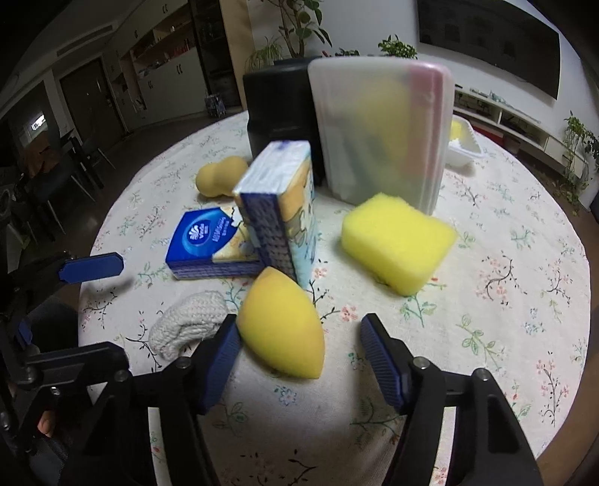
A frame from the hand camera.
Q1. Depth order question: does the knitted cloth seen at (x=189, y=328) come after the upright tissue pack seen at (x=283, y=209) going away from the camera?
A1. yes

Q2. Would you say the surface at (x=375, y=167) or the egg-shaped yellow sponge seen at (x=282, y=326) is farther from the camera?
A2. the surface at (x=375, y=167)

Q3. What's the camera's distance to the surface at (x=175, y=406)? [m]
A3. approximately 0.051 m

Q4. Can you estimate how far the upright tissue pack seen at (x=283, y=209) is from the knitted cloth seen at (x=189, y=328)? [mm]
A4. approximately 83 mm

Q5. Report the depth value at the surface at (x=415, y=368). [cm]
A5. approximately 7.0 cm

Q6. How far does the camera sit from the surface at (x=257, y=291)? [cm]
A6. approximately 10.1 cm

